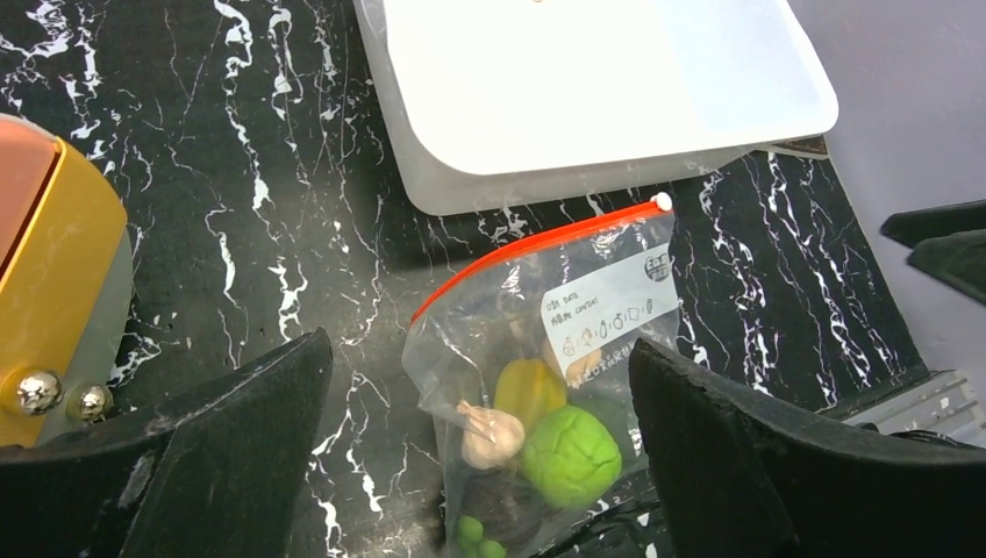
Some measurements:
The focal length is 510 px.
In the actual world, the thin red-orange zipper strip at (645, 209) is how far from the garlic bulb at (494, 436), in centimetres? 20.6 centimetres.
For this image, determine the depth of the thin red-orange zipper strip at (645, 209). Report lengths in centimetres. 39.1 centimetres.
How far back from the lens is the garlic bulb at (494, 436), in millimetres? 349 millimetres.
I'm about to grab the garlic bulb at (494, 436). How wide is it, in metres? 0.042 metres.
